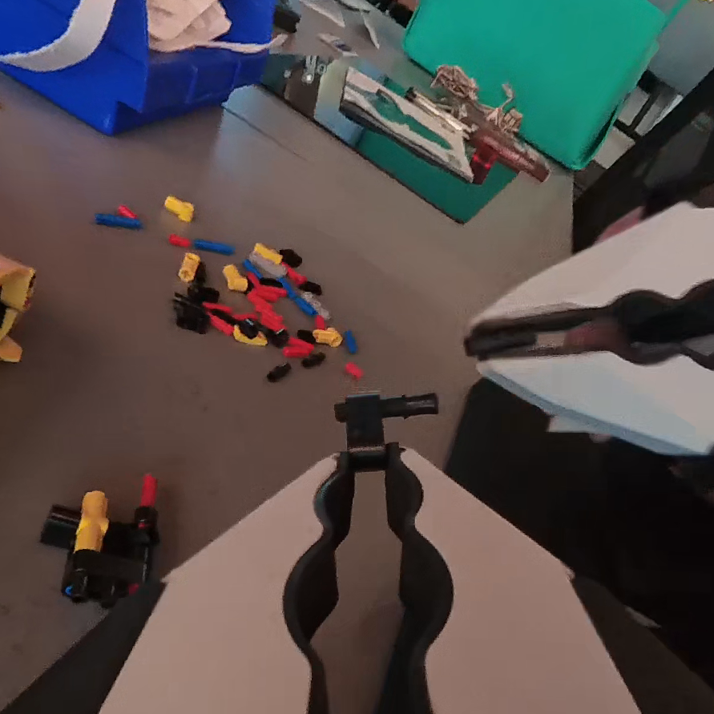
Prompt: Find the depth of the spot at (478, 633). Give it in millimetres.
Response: Depth: 79 mm.

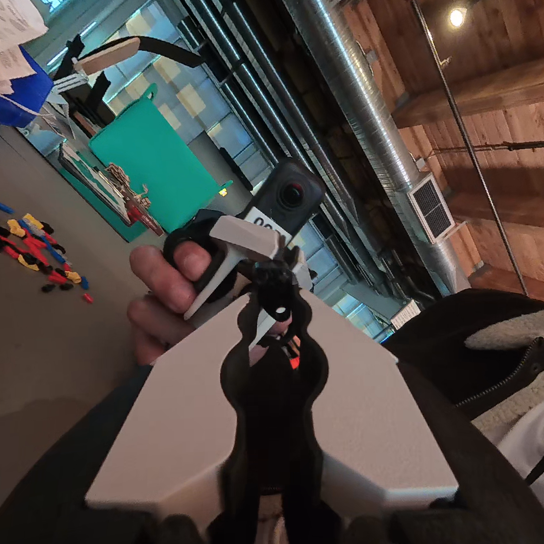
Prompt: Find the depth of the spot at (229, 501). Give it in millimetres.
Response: Depth: 67 mm.

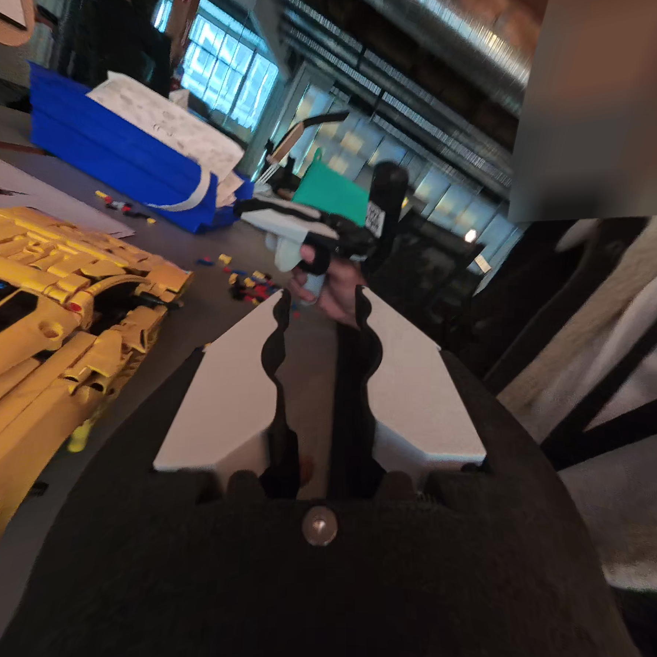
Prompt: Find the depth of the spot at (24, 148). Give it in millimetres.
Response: Depth: 400 mm.

